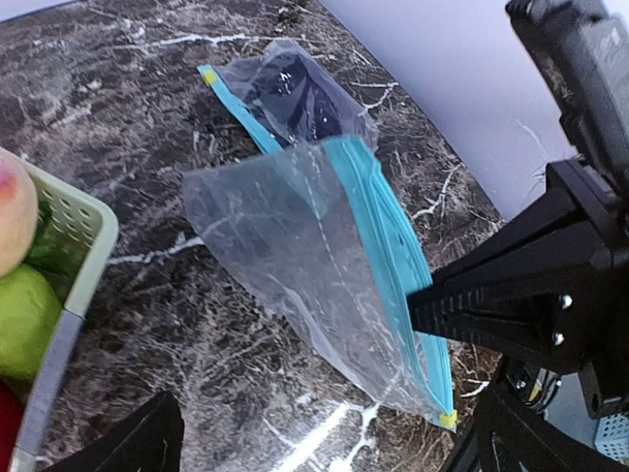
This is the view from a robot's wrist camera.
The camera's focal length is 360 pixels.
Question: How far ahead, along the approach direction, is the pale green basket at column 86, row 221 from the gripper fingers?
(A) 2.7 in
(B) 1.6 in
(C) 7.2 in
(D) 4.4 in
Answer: (D) 4.4 in

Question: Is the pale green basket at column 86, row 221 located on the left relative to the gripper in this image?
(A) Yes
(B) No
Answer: (A) Yes

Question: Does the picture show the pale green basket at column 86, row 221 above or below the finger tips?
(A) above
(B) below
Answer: (A) above

